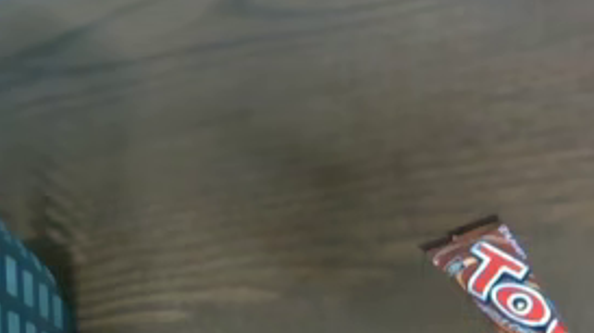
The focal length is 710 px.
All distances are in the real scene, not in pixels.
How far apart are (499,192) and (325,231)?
0.379 ft

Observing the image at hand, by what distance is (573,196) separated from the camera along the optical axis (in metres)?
0.477

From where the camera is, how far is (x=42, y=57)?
2.023 feet

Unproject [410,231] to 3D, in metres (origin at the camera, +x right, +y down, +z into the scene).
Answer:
(0.073, 0.043, 0.485)

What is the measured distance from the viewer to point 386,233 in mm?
487

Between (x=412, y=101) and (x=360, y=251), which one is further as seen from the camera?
(x=412, y=101)

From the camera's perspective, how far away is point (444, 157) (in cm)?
50.4

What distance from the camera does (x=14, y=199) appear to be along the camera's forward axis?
0.554m

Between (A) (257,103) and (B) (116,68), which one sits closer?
(A) (257,103)

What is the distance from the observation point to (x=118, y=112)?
1.879ft

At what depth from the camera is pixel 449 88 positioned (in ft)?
1.728

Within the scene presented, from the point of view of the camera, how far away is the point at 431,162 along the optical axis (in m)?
0.503

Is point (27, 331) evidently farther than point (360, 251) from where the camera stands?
No

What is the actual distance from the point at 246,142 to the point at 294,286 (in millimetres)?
119

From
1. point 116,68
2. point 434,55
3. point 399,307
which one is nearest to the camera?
point 399,307

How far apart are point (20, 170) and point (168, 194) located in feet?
0.455

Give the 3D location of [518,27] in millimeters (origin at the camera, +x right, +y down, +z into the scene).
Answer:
(157, -100, 538)

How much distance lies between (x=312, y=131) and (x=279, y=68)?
0.211 ft

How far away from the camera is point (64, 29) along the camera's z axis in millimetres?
626

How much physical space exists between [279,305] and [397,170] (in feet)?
0.406

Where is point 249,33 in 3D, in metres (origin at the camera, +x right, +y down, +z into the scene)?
(-0.041, -0.109, 0.582)

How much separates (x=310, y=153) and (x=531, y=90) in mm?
157

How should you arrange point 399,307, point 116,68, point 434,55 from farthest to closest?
point 116,68 → point 434,55 → point 399,307
